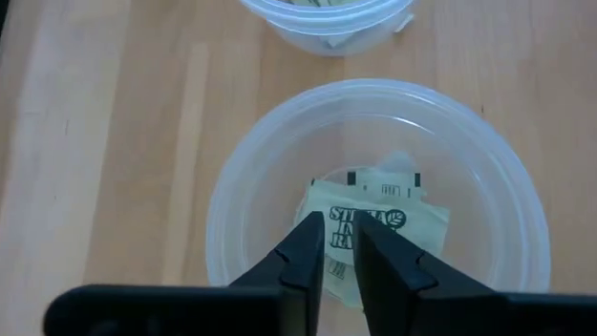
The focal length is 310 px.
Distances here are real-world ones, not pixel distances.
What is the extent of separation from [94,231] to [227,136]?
0.093 m

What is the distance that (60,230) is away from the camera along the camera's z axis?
0.579 feet

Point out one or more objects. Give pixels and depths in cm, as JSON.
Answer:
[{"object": "pale green Stevia sachet", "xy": [397, 215], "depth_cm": 12.8}]

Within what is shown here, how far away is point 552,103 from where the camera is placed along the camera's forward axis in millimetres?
147

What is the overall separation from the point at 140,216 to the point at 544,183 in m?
0.204

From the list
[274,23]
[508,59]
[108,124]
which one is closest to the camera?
[274,23]

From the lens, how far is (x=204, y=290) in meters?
0.035

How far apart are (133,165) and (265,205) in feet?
0.304

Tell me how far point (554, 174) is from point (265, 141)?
13.4 cm

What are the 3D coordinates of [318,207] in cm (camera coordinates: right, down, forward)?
(0.9, 1.8, 13.9)

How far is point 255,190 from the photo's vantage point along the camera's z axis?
125mm

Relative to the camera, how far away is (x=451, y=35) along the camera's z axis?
0.529ft

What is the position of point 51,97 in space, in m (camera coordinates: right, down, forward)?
(-0.158, -0.045, 0.196)

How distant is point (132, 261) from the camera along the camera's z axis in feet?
0.545

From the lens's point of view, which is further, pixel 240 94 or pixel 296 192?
pixel 240 94

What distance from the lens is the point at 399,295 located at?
0.206ft

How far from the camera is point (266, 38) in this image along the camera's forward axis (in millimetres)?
179

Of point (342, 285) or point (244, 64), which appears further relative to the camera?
point (244, 64)
